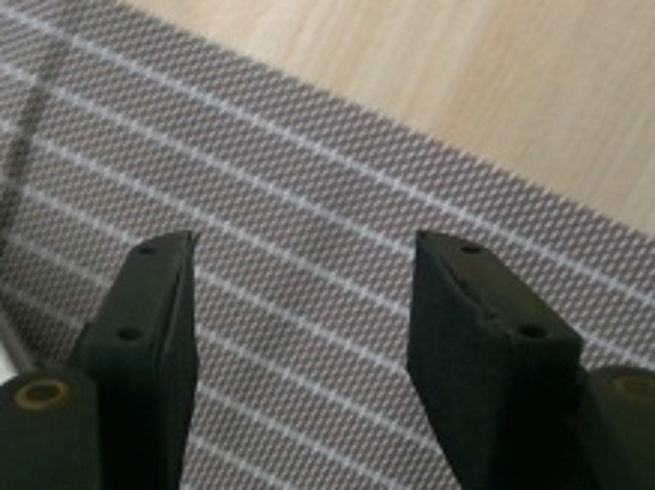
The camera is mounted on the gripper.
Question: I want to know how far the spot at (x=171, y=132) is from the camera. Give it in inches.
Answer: About 5.9 in

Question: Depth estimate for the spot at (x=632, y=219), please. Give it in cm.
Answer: About 14.8 cm

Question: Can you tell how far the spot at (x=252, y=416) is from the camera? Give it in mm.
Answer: About 157 mm

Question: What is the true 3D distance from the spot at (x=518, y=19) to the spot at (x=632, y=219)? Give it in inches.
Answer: About 2.0 in

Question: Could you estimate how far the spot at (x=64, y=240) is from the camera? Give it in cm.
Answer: About 15.5 cm

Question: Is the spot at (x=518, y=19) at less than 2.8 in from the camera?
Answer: Nope

